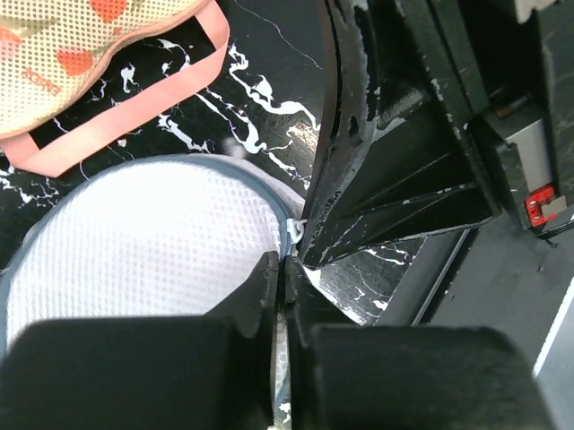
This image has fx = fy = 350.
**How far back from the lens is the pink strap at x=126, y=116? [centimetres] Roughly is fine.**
~27 centimetres

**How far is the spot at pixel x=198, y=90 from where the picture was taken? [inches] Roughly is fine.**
~11 inches

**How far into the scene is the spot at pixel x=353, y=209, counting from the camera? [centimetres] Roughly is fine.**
~13 centimetres

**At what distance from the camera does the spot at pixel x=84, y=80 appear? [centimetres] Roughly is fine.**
~24 centimetres

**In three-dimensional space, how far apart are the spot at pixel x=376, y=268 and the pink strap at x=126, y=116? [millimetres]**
~239 millimetres

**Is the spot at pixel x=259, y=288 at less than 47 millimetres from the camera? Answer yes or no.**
No

